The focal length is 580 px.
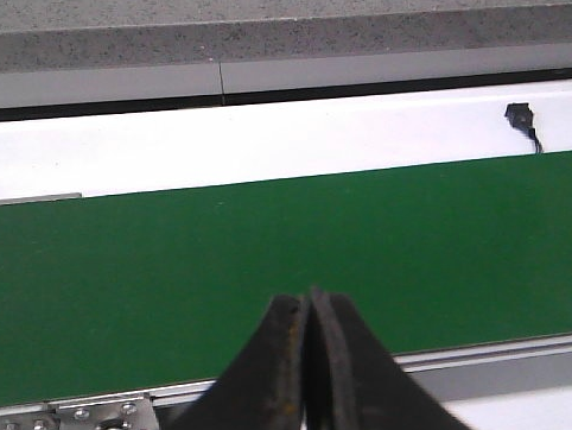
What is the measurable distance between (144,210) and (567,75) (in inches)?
18.58

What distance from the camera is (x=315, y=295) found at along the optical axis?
0.117m

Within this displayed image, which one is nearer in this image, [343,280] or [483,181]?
[343,280]

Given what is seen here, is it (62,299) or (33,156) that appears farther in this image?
(33,156)

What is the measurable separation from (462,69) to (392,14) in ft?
0.373

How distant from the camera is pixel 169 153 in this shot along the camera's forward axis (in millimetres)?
545

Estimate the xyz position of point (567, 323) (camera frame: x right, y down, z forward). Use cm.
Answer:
(16.6, 6.4, 34.1)

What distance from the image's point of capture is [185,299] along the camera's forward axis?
0.360 meters

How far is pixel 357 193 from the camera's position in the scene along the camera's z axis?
414mm

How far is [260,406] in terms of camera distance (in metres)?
0.075

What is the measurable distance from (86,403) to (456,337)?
208 millimetres

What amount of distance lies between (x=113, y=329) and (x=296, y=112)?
0.312 meters

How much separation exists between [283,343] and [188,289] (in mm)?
278

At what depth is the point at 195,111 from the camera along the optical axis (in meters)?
0.586

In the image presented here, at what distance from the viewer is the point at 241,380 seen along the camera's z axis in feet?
0.270

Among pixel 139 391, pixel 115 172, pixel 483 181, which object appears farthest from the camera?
pixel 115 172

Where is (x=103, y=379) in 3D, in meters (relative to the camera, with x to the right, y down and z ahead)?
(-0.099, 0.090, 0.327)

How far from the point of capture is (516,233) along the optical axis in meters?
0.387

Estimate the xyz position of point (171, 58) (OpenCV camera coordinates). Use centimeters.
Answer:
(-10.6, -14.5, 54.2)

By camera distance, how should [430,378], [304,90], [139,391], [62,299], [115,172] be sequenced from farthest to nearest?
1. [304,90]
2. [115,172]
3. [430,378]
4. [62,299]
5. [139,391]

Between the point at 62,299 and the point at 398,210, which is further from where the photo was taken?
the point at 398,210

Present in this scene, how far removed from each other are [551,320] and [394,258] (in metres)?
0.099

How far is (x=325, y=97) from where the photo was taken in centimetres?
60.1
